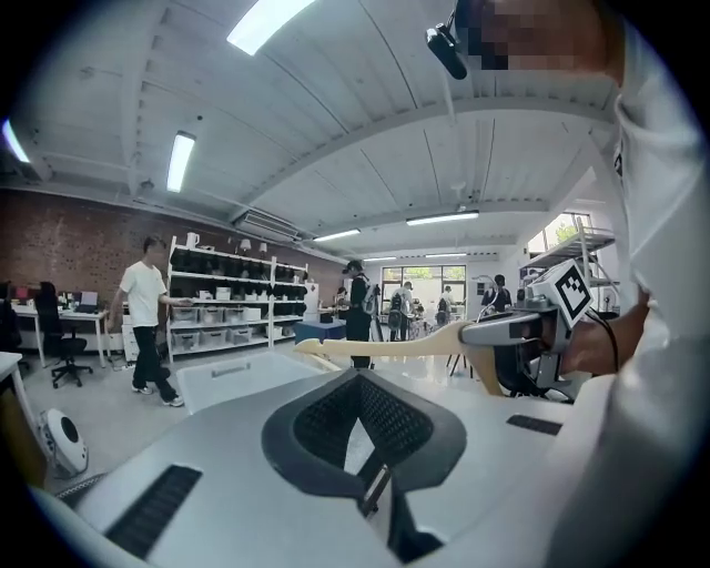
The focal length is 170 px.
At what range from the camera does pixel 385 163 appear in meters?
1.872

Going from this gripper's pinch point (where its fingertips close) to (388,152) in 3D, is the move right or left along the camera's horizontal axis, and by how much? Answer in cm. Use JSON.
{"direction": "right", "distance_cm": 40.4}

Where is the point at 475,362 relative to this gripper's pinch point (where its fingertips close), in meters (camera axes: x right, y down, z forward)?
(0.157, 0.053, 0.077)

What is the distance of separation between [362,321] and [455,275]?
161.32 inches

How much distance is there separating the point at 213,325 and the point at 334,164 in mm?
3205

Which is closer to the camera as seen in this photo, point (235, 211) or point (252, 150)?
point (252, 150)

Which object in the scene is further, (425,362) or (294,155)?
(425,362)

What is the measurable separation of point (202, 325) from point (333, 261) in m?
4.300

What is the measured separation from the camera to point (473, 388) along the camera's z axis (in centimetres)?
180.7

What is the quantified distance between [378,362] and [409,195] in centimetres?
300.3

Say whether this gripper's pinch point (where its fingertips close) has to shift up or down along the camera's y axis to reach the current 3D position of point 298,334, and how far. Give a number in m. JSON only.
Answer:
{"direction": "down", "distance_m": 0.682}

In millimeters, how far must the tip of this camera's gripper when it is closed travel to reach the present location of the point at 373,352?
132

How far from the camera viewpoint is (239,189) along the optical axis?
2304 millimetres

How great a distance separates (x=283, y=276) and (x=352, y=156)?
2926 millimetres

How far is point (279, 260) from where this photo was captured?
4236mm

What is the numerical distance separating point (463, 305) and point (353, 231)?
13.682ft

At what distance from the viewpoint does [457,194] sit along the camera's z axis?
1.973m

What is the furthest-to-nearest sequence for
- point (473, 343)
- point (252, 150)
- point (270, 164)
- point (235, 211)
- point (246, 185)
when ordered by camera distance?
point (235, 211)
point (246, 185)
point (270, 164)
point (252, 150)
point (473, 343)

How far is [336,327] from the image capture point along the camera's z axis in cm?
229.4

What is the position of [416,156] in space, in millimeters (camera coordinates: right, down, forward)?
(762, -1556, 1690)

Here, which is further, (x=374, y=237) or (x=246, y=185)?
(x=374, y=237)

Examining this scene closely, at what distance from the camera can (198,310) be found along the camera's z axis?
2214mm

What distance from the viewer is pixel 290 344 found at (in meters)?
3.746

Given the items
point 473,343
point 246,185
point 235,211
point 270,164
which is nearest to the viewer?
point 473,343

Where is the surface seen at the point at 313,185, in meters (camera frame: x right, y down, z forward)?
(-0.647, -1.565, 2.405)

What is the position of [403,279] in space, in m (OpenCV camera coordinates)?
(1.579, -0.164, 5.263)

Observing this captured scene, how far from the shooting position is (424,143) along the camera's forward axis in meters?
1.467
